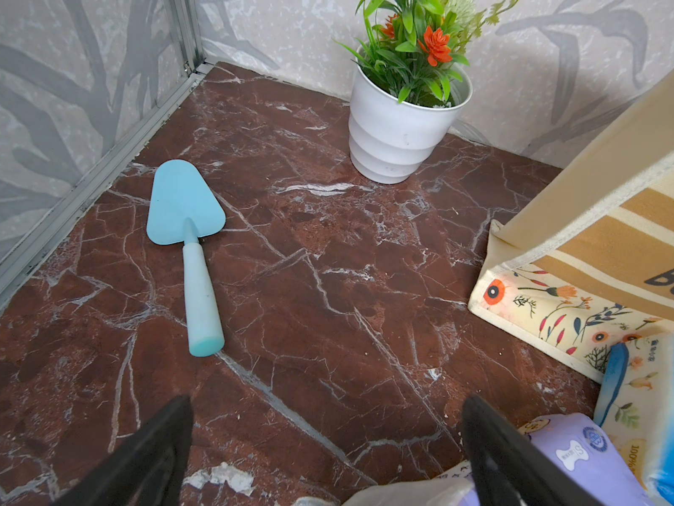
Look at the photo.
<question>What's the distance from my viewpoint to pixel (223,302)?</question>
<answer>10.3 inches.</answer>
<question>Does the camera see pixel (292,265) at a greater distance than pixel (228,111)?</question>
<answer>No.</answer>
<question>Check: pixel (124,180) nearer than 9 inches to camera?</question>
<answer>No.</answer>
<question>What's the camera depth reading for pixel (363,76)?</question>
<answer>10.9 inches.</answer>
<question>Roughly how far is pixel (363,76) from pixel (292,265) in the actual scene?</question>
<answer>7.4 inches.</answer>
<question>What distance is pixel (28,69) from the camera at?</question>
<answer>10.6 inches.</answer>
